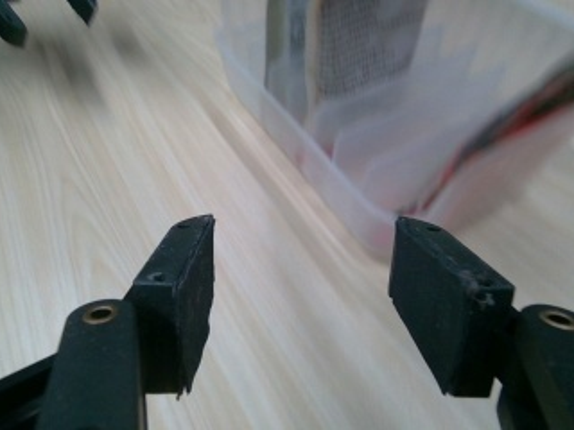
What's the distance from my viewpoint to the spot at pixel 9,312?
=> about 21.3 cm
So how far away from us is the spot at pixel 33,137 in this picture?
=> about 29.9 cm
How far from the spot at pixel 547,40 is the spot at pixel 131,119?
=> about 28.6 cm
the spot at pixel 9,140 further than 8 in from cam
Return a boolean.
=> true
